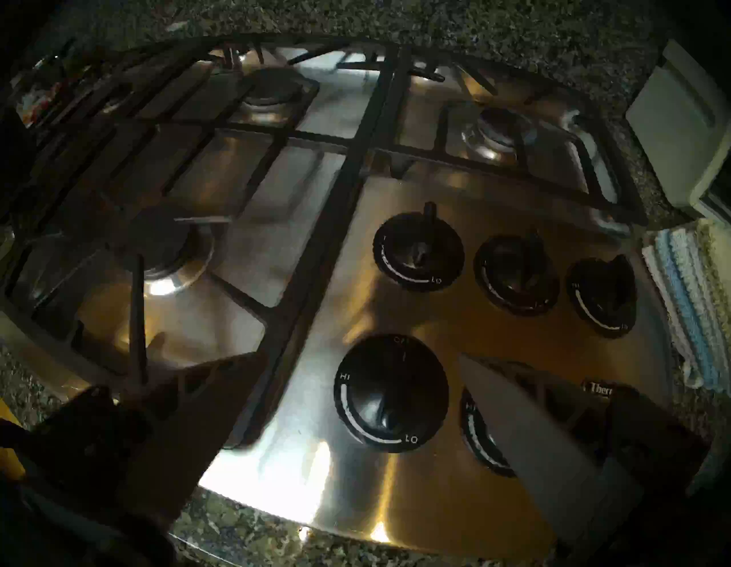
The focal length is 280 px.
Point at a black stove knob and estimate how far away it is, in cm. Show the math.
Position in the image: (392, 390)
Opposite edges: (391, 334), (391, 452)
Size in pixels = 452 − 334 = 118 px
Physical size ≈ 6.7 cm
Distance = focal length × physical size / size in pixels = 280 × 6.7 / 118 = 15.9 cm
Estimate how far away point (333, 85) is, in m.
0.312
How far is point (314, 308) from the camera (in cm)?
18.8
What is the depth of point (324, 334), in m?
0.180
